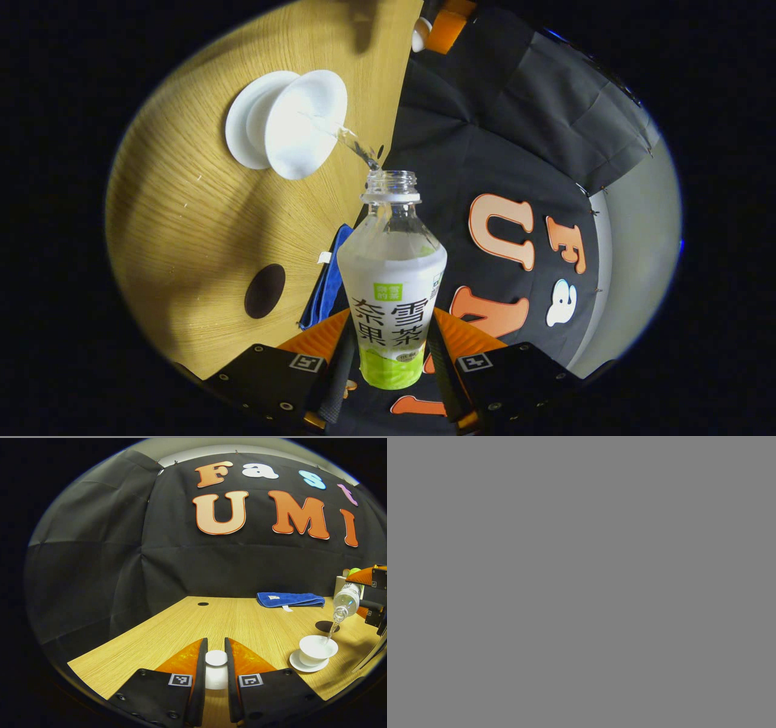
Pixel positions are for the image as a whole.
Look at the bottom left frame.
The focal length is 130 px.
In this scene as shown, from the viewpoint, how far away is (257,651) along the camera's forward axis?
23.4cm

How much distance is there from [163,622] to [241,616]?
30.1 cm

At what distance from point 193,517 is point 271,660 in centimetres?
80.6

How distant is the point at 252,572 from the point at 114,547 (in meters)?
0.718

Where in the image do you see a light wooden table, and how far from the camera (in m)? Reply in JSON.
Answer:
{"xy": [238, 623], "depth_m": 0.409}

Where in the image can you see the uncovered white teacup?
[317,647]

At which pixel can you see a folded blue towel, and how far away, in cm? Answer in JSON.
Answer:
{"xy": [290, 599], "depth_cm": 51.1}

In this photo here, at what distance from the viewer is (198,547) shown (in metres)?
0.709

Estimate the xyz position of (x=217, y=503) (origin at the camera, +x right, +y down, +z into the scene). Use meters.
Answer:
(0.117, -0.520, 0.605)

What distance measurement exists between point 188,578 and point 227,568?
0.803 feet

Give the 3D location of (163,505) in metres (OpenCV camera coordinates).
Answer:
(-0.211, -0.539, 0.651)

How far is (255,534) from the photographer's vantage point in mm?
577

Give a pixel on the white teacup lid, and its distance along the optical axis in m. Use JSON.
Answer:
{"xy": [216, 658], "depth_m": 0.100}

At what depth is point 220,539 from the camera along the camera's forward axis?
2.162 feet

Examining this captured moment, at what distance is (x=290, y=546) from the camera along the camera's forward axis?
0.513 meters

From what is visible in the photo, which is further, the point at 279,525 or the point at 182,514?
the point at 182,514

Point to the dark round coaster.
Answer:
[324,626]

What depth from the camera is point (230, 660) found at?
9.1cm

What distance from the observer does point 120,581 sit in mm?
565

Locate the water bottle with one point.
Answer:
(346, 599)

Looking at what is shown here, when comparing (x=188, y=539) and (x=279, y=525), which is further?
(x=188, y=539)

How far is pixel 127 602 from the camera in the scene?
604 mm

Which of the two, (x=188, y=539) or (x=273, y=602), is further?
(x=188, y=539)
